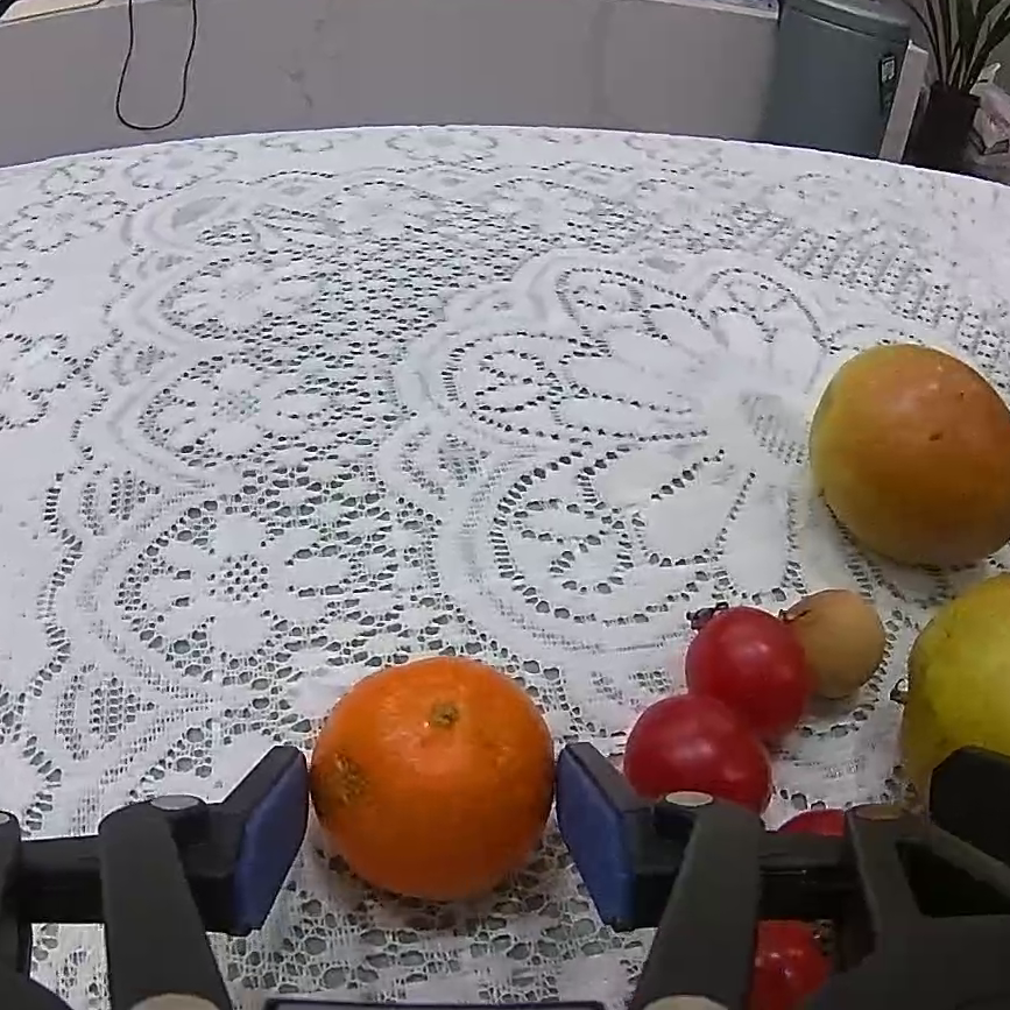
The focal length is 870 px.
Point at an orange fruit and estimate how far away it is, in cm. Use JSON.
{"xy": [431, 760], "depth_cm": 13.8}
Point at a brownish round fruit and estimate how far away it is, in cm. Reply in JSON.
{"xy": [917, 450], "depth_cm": 19.8}
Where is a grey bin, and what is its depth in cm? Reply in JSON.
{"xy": [833, 87], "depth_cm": 130.1}
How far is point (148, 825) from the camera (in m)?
0.10
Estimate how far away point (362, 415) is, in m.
0.27
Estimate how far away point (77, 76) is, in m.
1.33
